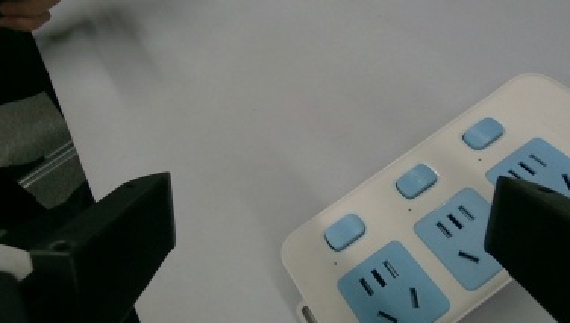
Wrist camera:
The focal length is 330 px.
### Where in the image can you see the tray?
Not visible.

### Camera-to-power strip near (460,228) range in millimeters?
140 mm.

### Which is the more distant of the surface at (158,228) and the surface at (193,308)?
The surface at (193,308).

